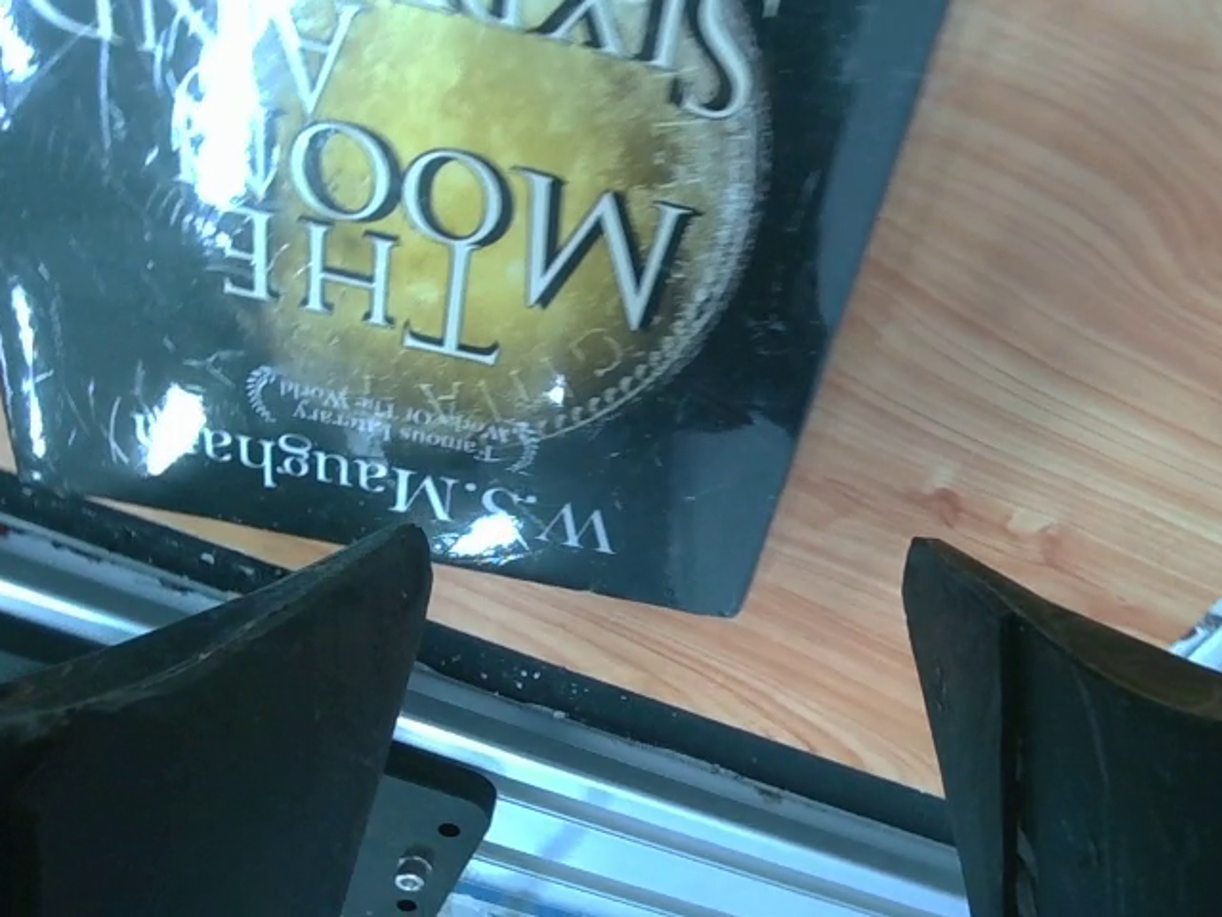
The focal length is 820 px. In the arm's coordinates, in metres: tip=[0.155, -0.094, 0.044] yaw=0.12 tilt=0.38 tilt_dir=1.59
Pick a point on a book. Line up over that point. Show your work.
Book: at (419, 249)
Spot straight below the gripper: (662, 502)
Error right in the picture ≈ -0.039 m
Error up in the picture ≈ 0.052 m
Picture right, in the arm's axes = (cos(yaw), sin(yaw)) = (cos(0.12), sin(0.12)) = (0.993, 0.120)
Picture up, in the arm's axes = (-sin(yaw), cos(yaw)) = (-0.120, 0.993)
Move = error right × picture right + error up × picture up = -0.039 × (0.993, 0.120) + 0.052 × (-0.120, 0.993) = (-0.045, 0.047) m
Target = tip + move = (0.155, -0.094) + (-0.045, 0.047) = (0.110, -0.047) m
Distance to move = √((-0.045)² + 0.047²) = 0.065 m
Already lined up (within 0.02 m)? 0.065 ≥ 0.02, so no
